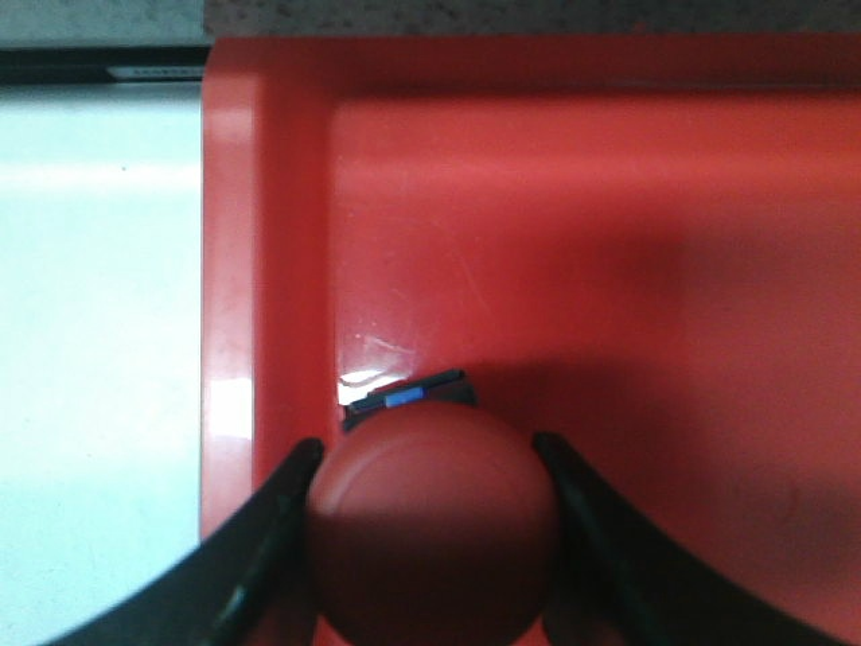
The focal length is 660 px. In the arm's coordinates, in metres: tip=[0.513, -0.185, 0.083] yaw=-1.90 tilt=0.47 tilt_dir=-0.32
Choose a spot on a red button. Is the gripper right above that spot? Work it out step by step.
Red button: at (431, 525)
Going straight down, the gripper lands at: (443, 489)
Error right in the image ≈ -0.002 m
Error up in the image ≈ -0.001 m
Image right, in the arm's axes = (cos(yaw), sin(yaw)) = (cos(-1.90), sin(-1.90)) = (-0.323, -0.946)
Image up, in the arm's axes = (-sin(yaw), cos(yaw)) = (0.946, -0.323)
Move = error right * image right + error up * image up = -0.002 * (-0.323, -0.946) + (-0.001) * (0.946, -0.323) = (0.000, 0.002) m
Target = tip + move = (0.513, -0.185) + (0.000, 0.002) = (0.513, -0.183) m
Distance to move = sqrt(0.000^2 + 0.002^2) = 0.002 m
Lined up (within 0.02 m)? 0.002 < 0.02, so yes
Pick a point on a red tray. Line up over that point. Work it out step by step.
Red tray: at (606, 242)
Going straight down, the gripper lands at: (443, 489)
Error right in the image ≈ 0.044 m
Error up in the image ≈ 0.054 m
Image right, in the arm's axes = (cos(yaw), sin(yaw)) = (cos(-1.90), sin(-1.90)) = (-0.323, -0.946)
Image up, in the arm's axes = (-sin(yaw), cos(yaw)) = (0.946, -0.323)
Move = error right * image right + error up * image up = 0.044 * (-0.323, -0.946) + 0.054 * (0.946, -0.323) = (0.037, -0.059) m
Target = tip + move = (0.513, -0.185) + (0.037, -0.059) = (0.550, -0.244) m
Distance to move = sqrt(0.037^2 + (-0.059)^2) = 0.070 m
Already lined up (within 0.02 m)? 0.070 >= 0.02, so no
